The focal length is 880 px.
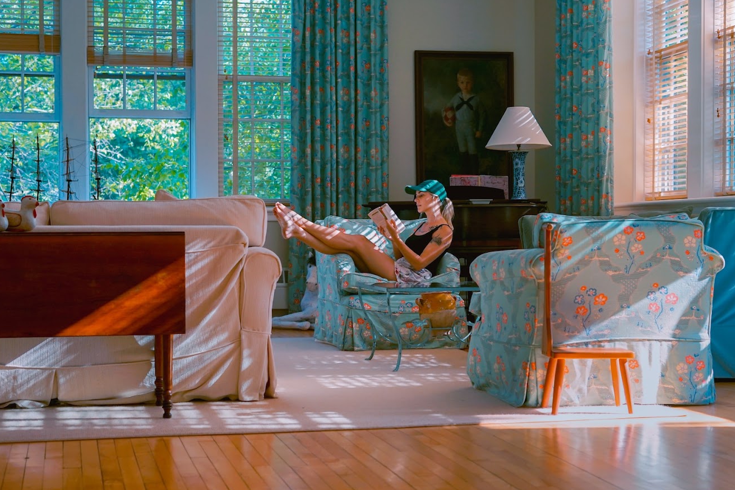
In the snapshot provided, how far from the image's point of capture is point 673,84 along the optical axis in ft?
19.6

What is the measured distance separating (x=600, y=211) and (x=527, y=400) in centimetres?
303

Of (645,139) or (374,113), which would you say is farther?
(374,113)

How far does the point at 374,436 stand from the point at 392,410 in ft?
1.48

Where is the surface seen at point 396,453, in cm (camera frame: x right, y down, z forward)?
(9, 67, 280)

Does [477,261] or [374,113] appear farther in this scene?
[374,113]

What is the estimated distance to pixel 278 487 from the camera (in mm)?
2402

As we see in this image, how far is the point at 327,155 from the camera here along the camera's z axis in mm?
7394

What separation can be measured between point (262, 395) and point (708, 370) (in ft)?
6.18

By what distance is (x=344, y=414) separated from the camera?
3.44 m

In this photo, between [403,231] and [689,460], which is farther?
[403,231]

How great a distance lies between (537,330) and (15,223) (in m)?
2.05

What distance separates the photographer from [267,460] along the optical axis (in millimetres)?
2719

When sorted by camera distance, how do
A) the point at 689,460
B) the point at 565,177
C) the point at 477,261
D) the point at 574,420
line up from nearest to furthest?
the point at 689,460
the point at 574,420
the point at 477,261
the point at 565,177

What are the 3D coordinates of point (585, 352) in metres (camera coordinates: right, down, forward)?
(0.83, 0.41, 3.32)

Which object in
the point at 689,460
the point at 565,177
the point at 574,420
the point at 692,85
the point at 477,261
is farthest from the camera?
the point at 565,177

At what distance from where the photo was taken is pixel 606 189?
20.5 ft

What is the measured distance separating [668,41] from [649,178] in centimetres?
96

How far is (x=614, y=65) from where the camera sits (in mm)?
6329

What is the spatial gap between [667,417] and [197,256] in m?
1.96

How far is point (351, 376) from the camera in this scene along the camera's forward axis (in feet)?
14.5

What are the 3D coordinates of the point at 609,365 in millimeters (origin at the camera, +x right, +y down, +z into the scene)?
(995, 499, 3599)

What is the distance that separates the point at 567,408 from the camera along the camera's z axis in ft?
11.6
